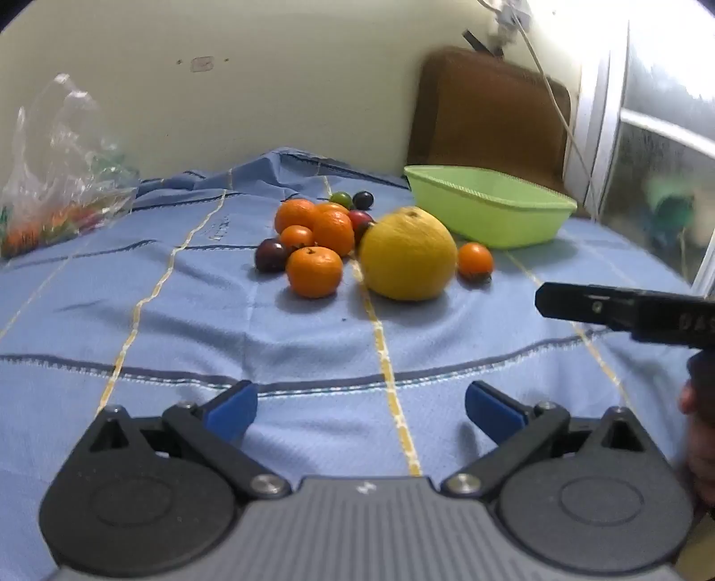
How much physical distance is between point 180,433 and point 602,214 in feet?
2.67

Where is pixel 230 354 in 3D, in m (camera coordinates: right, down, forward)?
(-0.073, 0.026, 0.167)

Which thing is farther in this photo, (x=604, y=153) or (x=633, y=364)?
(x=604, y=153)

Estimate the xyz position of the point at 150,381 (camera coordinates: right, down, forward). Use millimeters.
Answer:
(-113, 40, 146)

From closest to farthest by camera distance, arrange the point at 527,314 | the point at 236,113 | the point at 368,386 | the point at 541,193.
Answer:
1. the point at 368,386
2. the point at 527,314
3. the point at 541,193
4. the point at 236,113

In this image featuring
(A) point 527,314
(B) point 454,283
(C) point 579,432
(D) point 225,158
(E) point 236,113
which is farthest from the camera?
(D) point 225,158

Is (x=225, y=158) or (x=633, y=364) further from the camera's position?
(x=225, y=158)

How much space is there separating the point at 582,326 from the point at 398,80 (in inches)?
17.98

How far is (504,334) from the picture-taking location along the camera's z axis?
19.9cm

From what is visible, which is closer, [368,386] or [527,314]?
[368,386]

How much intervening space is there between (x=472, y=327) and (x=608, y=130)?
671 mm

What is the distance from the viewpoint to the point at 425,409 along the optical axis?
0.491ft

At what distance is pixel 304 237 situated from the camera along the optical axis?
24.8 cm

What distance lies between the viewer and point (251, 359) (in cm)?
16.6

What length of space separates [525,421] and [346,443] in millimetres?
75

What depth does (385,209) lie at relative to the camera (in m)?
0.39

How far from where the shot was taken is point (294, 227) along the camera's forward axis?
0.25 m

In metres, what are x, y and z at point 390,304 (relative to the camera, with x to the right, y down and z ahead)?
(0.016, -0.001, 0.216)

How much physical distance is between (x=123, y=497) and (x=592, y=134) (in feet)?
2.72

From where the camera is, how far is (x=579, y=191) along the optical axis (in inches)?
24.02

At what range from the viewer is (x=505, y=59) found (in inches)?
17.34

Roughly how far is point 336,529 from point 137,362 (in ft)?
0.53

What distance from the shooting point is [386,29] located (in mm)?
387
